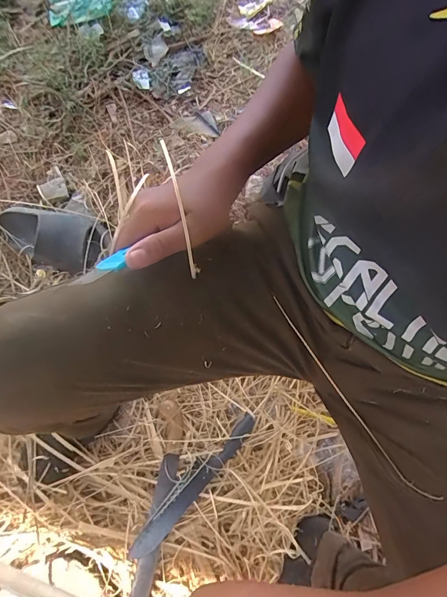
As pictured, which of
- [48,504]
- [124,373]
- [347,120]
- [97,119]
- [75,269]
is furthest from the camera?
[97,119]

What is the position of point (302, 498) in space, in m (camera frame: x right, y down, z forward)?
(0.148, 0.372, 0.668)

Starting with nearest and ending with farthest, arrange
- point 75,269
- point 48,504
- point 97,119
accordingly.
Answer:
point 48,504, point 75,269, point 97,119

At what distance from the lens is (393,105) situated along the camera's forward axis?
20.4 centimetres

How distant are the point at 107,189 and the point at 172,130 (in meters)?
0.201

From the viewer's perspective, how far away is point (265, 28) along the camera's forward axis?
847 millimetres

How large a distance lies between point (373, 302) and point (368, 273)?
1.04 inches

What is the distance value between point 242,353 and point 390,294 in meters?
0.163

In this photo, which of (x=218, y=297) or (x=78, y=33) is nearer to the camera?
(x=218, y=297)

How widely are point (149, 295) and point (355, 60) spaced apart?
9.41 inches

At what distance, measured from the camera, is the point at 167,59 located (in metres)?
0.834

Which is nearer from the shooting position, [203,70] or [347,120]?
[347,120]

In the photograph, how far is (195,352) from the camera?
1.166 feet

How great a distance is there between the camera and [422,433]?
35.0 cm

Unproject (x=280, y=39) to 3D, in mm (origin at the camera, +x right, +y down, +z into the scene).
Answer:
(139, -628, 832)

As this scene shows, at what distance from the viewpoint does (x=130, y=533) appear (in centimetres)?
61.3

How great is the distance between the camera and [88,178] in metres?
0.781

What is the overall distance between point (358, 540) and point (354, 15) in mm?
790

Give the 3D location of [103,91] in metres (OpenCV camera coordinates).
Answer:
(-0.282, -0.487, 0.812)

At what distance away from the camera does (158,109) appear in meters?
0.817

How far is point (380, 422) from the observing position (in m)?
0.377

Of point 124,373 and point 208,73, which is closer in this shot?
point 124,373

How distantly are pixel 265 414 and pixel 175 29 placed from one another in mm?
920
